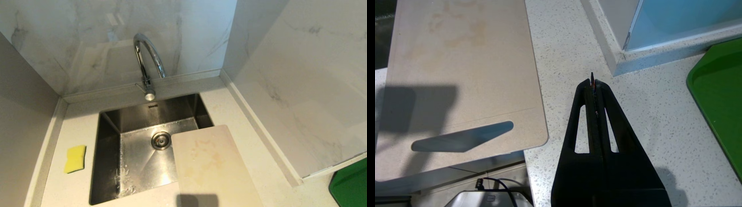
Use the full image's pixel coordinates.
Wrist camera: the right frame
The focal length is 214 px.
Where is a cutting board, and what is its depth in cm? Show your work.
Location: (459, 73)
Edges: (385, 87), (534, 61)
Apparent span = √((534 − 385)² + (87 − 61)²) = 151 px
Physical span ≈ 24.4 cm
Depth = focal length × physical span ÷ apparent span = 214 × 24.4 ÷ 151 = 34.6 cm
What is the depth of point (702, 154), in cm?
31.1
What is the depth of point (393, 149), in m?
0.30
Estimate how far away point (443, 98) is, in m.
0.34
